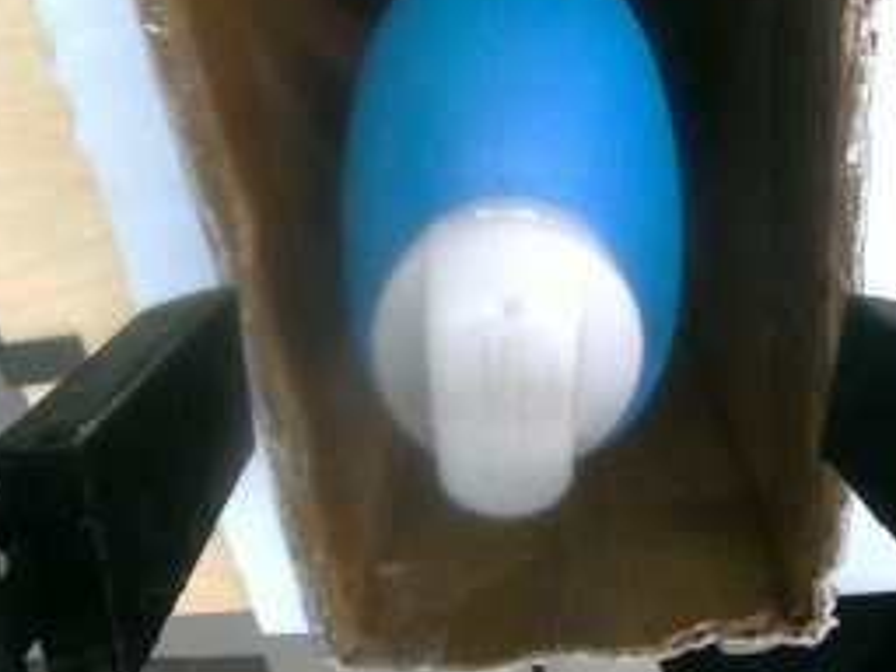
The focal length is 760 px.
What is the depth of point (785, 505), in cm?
14.5
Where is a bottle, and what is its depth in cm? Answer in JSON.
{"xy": [509, 159], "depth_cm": 8.1}
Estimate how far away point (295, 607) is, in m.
0.360
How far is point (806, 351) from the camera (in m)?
0.125
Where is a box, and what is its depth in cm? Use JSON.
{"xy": [680, 558], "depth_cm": 15.7}
